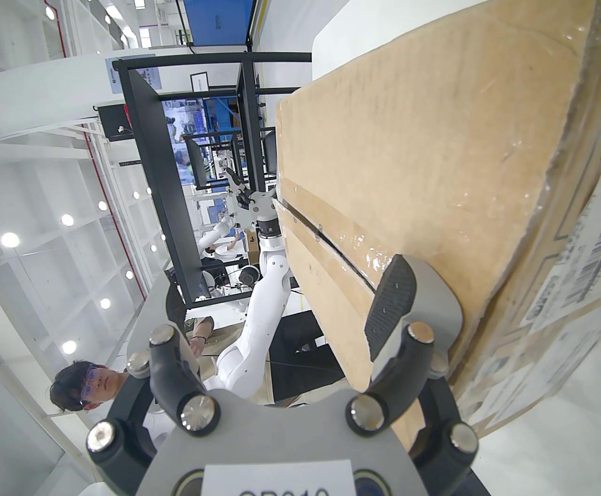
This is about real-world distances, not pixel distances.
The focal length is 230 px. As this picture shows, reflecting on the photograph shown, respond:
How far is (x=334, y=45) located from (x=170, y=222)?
662 mm

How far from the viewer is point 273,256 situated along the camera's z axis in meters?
0.523

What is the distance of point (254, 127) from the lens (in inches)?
28.06

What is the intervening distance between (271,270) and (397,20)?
1.555 ft

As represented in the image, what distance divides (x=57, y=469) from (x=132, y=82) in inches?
160.52

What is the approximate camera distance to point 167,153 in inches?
32.49

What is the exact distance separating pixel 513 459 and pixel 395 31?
1.754ft

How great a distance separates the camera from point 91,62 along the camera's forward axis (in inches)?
107.05

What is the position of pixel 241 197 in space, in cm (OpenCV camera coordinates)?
(-10.6, -10.2, 47.0)

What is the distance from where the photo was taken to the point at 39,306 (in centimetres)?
302.6

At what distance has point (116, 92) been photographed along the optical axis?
9.625 feet

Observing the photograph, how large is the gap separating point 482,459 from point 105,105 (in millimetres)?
4514

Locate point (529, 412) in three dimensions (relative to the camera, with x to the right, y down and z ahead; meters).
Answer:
(0.232, 0.159, 0.198)

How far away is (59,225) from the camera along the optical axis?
11.462 ft

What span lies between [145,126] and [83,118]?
3722mm

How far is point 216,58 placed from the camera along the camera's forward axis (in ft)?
2.064

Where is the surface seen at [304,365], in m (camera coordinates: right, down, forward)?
(0.044, 0.420, 0.814)

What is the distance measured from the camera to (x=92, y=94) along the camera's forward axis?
2871 millimetres
